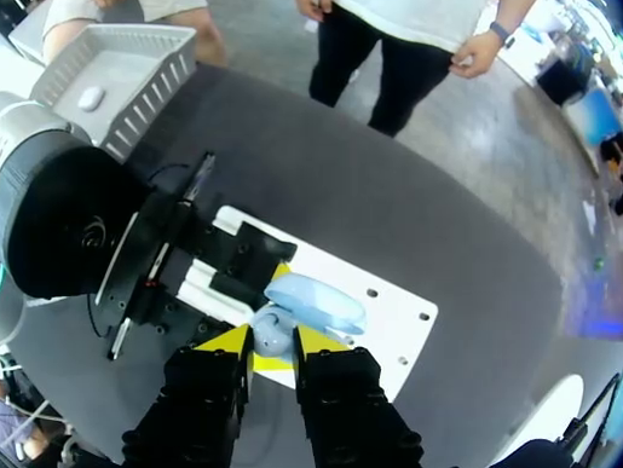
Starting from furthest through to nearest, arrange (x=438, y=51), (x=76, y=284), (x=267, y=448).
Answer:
(x=438, y=51) > (x=267, y=448) > (x=76, y=284)

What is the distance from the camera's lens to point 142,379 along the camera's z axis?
23.5cm

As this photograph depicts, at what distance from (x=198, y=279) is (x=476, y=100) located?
1834 millimetres

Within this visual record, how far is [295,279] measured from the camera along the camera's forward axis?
108 millimetres

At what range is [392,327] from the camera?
0.910 ft

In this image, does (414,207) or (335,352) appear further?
(414,207)

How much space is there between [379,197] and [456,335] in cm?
21.7

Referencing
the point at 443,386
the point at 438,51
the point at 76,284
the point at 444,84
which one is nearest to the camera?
the point at 76,284

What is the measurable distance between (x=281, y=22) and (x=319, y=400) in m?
1.861

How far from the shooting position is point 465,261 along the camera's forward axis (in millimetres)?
308

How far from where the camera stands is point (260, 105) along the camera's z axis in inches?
12.17

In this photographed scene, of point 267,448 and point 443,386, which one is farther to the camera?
point 443,386

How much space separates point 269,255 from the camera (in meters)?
0.123

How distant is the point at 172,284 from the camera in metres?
0.263

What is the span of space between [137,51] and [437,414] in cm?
77.9

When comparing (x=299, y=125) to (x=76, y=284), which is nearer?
(x=76, y=284)

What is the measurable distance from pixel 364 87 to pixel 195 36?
1149 millimetres

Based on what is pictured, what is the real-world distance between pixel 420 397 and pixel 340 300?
0.289 m

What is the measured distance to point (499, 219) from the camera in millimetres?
327

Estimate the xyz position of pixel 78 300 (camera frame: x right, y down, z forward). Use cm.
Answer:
(-32.0, 9.4, 23.6)

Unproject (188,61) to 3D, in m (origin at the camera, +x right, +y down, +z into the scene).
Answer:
(-0.168, -0.250, 0.273)

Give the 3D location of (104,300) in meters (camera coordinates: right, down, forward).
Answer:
(-0.102, 0.034, 0.094)

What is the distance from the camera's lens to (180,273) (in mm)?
266
